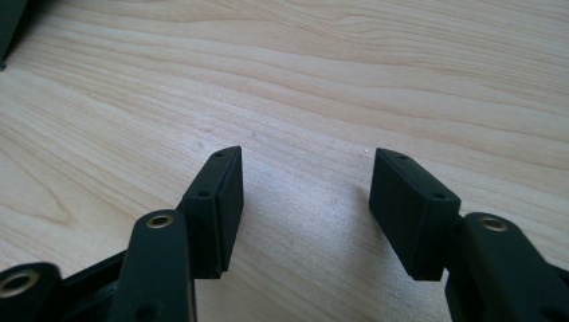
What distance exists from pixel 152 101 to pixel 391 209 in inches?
4.39

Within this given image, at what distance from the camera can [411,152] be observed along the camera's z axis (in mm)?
121

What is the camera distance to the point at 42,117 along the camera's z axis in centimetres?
12.8

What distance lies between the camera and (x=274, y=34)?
0.157 meters

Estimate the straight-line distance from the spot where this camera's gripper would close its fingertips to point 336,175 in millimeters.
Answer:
12

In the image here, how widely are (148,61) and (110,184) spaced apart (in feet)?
0.224

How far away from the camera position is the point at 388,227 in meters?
0.084

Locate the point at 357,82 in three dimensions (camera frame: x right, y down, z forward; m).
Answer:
(0.035, -0.038, 0.140)

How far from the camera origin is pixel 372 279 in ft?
0.314

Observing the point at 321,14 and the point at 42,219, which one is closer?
the point at 42,219

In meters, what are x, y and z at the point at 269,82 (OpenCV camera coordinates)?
(-0.007, -0.037, 0.139)

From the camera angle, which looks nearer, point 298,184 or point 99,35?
point 298,184

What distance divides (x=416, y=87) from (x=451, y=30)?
0.053 meters

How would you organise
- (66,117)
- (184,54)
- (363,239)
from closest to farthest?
(363,239)
(66,117)
(184,54)

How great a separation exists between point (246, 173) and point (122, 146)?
0.054 metres

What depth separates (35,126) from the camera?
12.6cm

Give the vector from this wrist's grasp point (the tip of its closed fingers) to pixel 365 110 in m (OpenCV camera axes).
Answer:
(0.028, -0.029, 0.019)

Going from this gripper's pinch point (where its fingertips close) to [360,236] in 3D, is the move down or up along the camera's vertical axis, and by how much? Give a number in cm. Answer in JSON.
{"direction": "down", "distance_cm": 2.0}

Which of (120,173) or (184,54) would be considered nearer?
(120,173)

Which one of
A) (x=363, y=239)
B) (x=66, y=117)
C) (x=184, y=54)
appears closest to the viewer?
(x=363, y=239)

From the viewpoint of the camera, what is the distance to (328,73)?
0.143 m

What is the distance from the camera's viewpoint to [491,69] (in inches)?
5.76

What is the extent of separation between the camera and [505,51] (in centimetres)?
15.3

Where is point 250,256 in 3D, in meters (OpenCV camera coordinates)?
(-0.011, 0.033, 0.099)

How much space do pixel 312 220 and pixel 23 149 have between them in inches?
4.79

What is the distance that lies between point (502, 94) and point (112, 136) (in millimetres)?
179

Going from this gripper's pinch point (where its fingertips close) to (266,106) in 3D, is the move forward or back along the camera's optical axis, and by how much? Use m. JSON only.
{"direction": "forward", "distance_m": 0.019}
